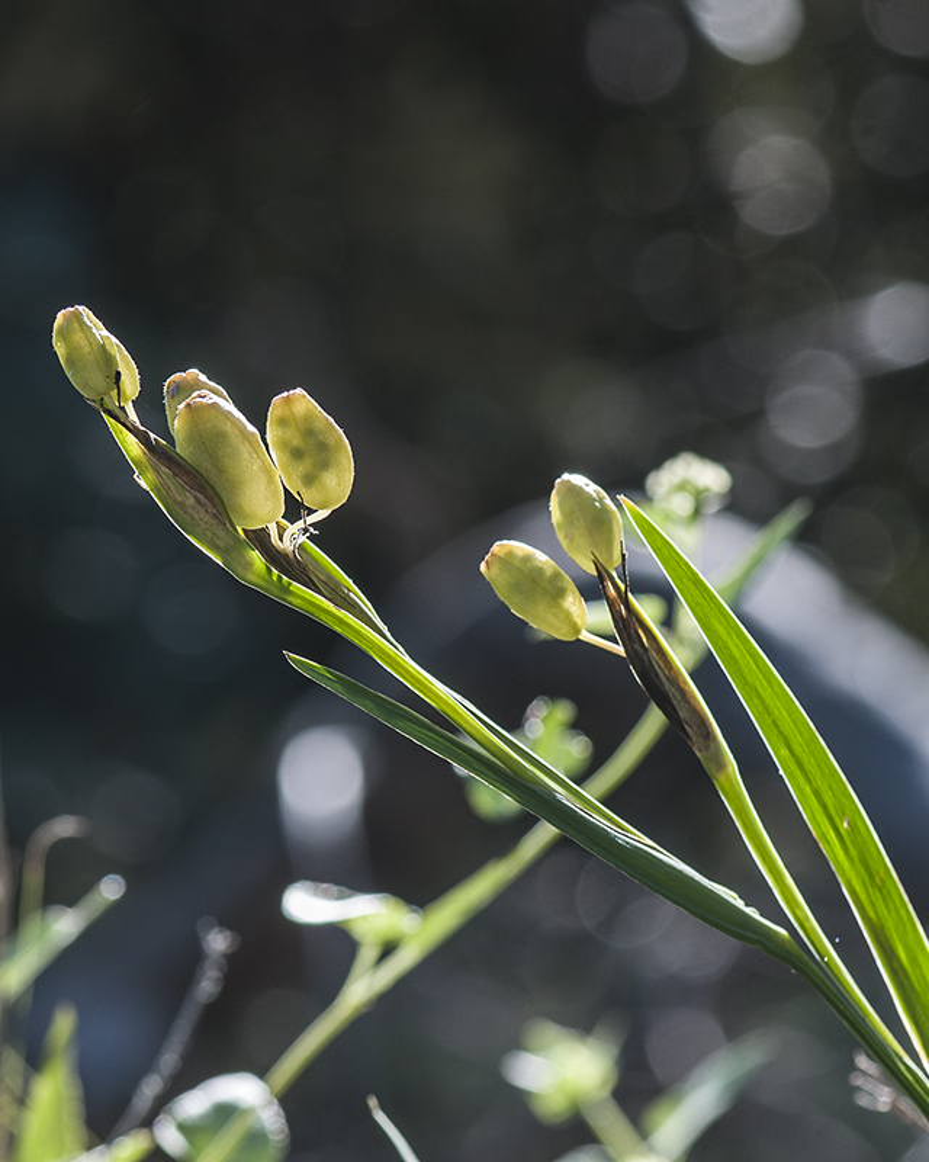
**Please give distance of the blade-shaped leaf @ (575, 819) from the spot at (905, 970).**
Close to 5.8 centimeters.

**Please verify whether the lens is less than 37 centimeters from the papery brown sheath @ (656, 664). True or false?**
True

**Could you work out the distance between the papery brown sheath @ (656, 664) and the green seed pod @ (230, 459)?**
About 7.1 centimeters apart.

**Camera distance of the green plant stem @ (791, 895)?**
That's 23.0 centimeters.

**In this picture, how far from the camera is the blade-shaped leaf @ (575, 819)?**
I'd say 22.2 centimeters.

